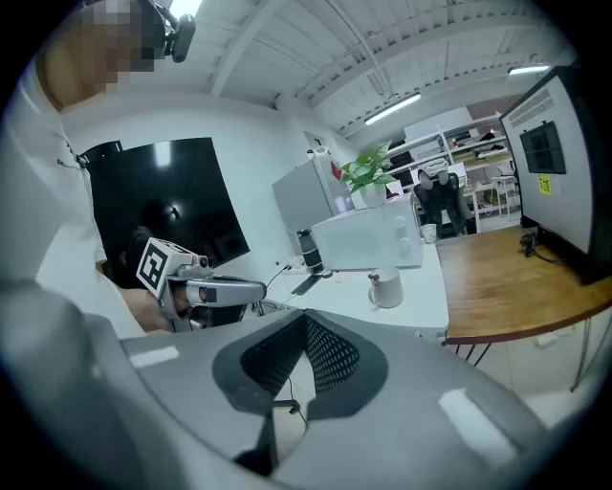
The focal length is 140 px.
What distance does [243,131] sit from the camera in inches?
47.06

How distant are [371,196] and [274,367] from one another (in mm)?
527

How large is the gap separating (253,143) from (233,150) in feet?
0.880

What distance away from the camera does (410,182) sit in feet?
9.641

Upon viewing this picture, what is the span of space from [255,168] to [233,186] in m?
0.310

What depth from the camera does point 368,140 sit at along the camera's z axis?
3.298 m

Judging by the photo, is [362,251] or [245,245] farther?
[245,245]

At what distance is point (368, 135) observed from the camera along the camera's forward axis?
3.170 meters

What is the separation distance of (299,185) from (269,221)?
1.398 ft

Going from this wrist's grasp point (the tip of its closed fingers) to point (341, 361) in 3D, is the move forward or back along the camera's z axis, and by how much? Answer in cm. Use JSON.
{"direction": "back", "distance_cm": 3.8}

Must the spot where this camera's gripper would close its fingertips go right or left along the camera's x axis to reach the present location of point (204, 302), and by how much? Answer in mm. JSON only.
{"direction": "left", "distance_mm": 126}

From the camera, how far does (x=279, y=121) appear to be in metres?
1.573

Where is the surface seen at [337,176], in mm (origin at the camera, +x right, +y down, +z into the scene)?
(259, -556, 1153)

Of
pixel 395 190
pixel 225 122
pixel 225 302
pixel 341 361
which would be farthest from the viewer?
pixel 395 190

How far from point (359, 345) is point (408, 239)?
50.1cm

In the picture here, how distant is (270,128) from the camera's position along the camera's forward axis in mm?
1438

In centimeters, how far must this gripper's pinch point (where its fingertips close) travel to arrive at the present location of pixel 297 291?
57.5

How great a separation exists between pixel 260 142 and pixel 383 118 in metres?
3.296

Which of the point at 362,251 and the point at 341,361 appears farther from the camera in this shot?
the point at 362,251

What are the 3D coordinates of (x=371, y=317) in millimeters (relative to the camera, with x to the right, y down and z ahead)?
(177, 206, 350)

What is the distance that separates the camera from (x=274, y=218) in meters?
1.339

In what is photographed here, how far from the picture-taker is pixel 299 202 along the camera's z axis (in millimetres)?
1222

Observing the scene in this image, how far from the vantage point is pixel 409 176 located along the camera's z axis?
113.79 inches

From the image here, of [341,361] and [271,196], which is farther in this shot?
[271,196]

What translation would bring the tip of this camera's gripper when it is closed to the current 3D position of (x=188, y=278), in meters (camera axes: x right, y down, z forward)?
(-0.160, -0.002, 0.062)

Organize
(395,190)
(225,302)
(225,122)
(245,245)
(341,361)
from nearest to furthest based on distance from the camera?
(341,361) → (225,302) → (245,245) → (225,122) → (395,190)

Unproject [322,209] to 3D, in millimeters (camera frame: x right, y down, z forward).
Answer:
(127, -258, 1114)
